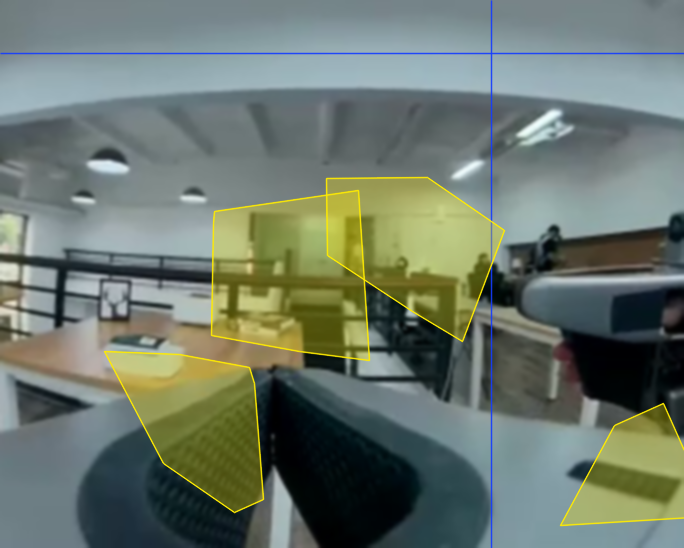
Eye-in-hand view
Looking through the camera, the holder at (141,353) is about 2.8 feet away.
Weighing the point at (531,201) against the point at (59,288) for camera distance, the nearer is the point at (59,288).
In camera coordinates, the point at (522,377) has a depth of 11.0 feet.
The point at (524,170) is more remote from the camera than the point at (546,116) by 10.2 feet.
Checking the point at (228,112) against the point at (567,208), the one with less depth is the point at (228,112).
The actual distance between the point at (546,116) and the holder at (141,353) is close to 16.6 feet.
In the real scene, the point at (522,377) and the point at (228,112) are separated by 17.9 feet, point to point.
